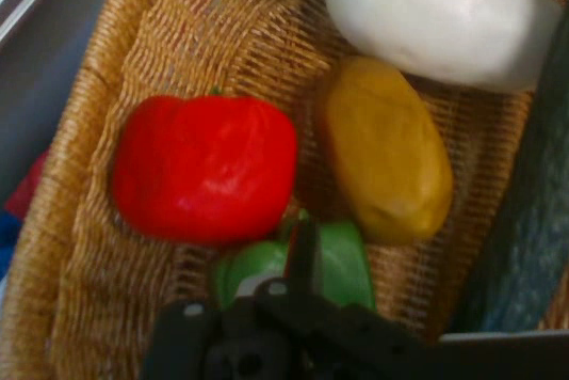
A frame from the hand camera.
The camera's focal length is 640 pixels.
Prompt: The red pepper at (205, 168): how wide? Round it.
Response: Looks like 8 centimeters.

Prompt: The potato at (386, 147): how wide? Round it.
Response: Looks like 5 centimeters.

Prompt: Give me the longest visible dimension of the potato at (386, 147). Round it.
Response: 9 centimeters.

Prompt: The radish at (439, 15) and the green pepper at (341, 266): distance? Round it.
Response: That's roughly 12 centimeters.

